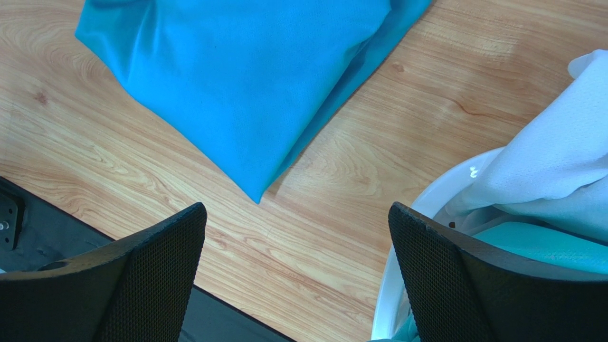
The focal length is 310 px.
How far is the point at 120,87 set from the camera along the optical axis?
302mm

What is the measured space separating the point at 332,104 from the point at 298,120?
0.030 m

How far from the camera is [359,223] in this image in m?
0.256

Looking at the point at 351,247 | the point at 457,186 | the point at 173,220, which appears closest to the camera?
the point at 173,220

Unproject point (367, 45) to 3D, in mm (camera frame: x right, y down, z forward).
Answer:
(51, -94, 230)

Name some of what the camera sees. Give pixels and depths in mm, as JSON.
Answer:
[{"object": "shirt", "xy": [242, 71], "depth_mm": 257}]

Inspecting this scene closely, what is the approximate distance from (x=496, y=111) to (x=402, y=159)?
2.84 inches

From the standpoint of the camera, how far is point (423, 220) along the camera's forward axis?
0.372 feet

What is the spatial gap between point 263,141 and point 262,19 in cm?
9.9

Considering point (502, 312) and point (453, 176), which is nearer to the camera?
point (502, 312)

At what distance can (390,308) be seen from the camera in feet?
0.566

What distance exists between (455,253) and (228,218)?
0.235 meters

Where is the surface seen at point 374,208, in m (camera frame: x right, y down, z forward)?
(0.060, 0.031, 0.250)

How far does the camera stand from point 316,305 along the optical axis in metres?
0.279

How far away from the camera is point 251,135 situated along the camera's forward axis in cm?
26.5

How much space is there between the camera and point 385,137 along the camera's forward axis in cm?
23.9

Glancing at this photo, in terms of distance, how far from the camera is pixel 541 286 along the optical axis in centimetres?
5.5
